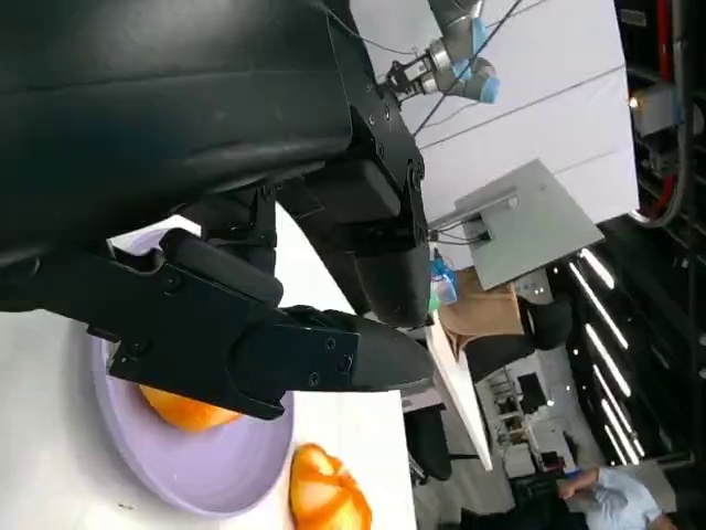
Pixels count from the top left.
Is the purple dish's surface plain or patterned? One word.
Plain
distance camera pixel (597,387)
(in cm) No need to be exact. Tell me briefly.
About 477 cm from the camera.
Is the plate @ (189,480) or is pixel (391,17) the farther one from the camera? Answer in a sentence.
Pixel (391,17), it's more distant.
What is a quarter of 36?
It's nine
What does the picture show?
A black robot gripper is above a white table with a purple dish and orange-and-yellow objects, with a workshop and a person in the background.
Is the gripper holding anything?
No, there doesn't seem to be anything between its fingers.
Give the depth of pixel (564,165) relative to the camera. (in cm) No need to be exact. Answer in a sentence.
Its depth is about 219 cm.
